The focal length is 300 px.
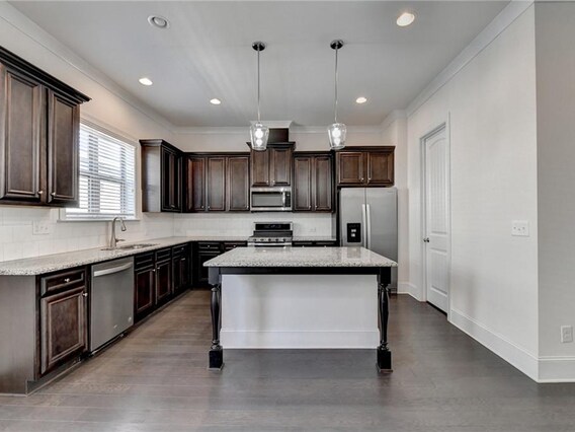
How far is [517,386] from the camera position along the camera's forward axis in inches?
86.5

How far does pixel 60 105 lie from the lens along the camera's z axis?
256 cm

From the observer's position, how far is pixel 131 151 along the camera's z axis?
4.32 metres

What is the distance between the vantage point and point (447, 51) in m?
3.13

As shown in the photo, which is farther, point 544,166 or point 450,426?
point 544,166

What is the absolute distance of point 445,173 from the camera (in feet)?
12.1

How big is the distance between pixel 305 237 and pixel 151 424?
12.7 feet

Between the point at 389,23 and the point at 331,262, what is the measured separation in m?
2.18

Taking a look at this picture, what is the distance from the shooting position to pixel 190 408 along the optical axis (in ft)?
6.45

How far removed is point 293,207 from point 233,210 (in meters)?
1.11

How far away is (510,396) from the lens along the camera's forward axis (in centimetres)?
209

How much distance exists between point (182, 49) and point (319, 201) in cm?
318

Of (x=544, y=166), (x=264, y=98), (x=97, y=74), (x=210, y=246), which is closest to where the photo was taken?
(x=544, y=166)

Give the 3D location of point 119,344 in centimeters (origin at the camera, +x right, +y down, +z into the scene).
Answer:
(-169, 129, 297)

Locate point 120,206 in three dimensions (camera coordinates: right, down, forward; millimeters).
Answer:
(-2296, -132, 4057)

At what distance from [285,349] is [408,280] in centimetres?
287

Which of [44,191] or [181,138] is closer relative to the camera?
[44,191]

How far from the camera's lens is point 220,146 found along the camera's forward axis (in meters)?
5.85

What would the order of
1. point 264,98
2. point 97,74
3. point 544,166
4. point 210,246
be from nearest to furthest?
point 544,166
point 97,74
point 264,98
point 210,246

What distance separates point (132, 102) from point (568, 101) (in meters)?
4.85

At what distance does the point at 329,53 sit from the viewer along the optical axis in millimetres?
3122

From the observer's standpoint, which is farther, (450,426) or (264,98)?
(264,98)

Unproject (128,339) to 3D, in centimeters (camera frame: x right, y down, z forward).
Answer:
(-168, 129, 310)
